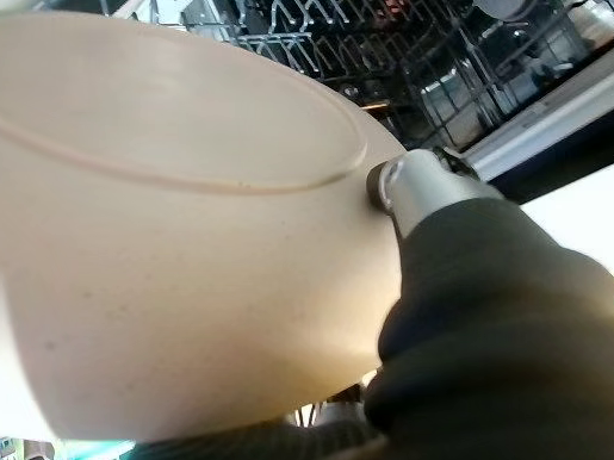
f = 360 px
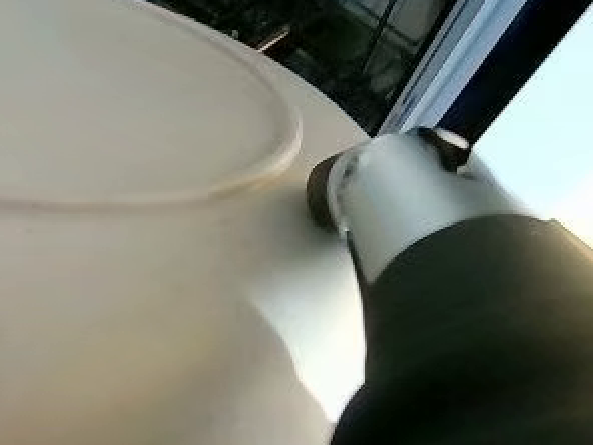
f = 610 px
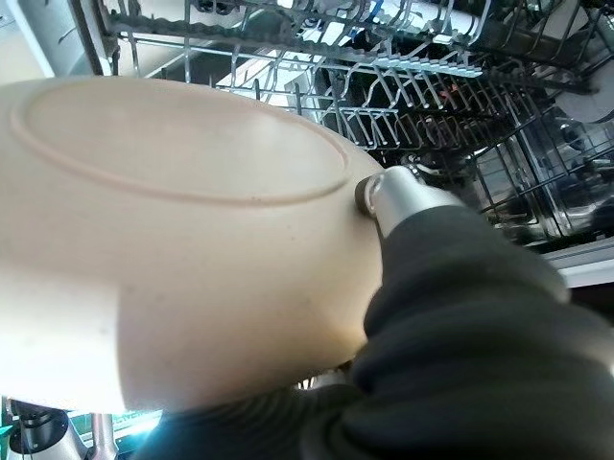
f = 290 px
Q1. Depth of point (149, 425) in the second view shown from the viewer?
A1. 75 mm

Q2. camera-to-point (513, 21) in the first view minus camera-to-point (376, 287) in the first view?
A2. 280 mm

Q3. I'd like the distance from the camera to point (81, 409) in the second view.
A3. 71 mm

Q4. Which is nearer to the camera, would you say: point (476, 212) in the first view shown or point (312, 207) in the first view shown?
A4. point (476, 212) in the first view shown

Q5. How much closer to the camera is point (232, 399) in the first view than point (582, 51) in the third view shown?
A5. 225 mm

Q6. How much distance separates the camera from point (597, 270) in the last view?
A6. 194 mm

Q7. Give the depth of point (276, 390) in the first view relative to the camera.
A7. 78 mm

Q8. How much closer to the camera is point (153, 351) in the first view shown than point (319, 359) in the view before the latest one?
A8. 24 mm

